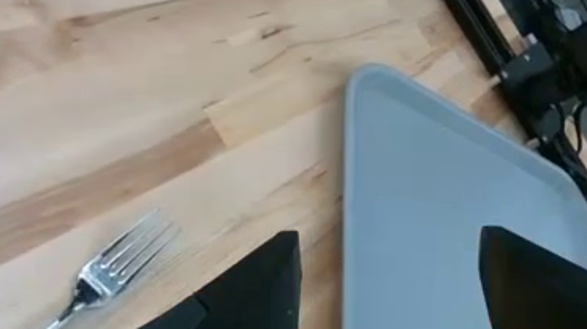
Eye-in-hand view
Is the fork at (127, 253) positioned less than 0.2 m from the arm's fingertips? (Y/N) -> N
